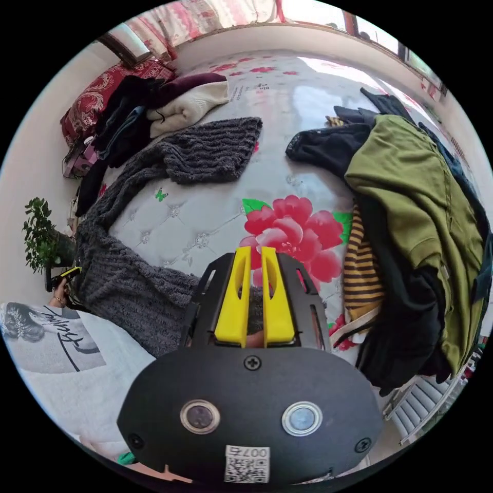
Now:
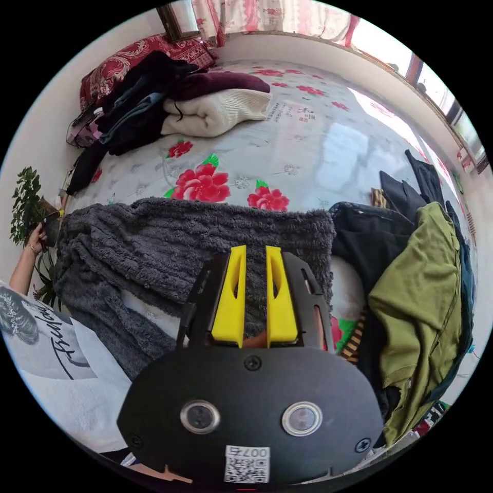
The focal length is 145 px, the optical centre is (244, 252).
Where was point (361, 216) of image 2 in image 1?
[321, 135]
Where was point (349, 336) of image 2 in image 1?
[351, 229]
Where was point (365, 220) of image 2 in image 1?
[325, 136]
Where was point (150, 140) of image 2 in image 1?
[143, 145]
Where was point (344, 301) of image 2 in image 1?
[331, 198]
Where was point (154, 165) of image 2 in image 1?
hidden
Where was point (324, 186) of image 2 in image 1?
[284, 126]
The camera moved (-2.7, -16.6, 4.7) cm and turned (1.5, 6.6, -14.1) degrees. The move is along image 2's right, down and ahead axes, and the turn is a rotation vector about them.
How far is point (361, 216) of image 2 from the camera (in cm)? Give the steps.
Match in image 1: (321, 135)
Lens distortion: too large to triangulate
Depth by eye ≈ 25.6 cm
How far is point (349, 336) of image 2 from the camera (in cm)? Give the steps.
Match in image 1: (351, 229)
Lens distortion: too large to triangulate
Depth by eye ≈ 22.8 cm
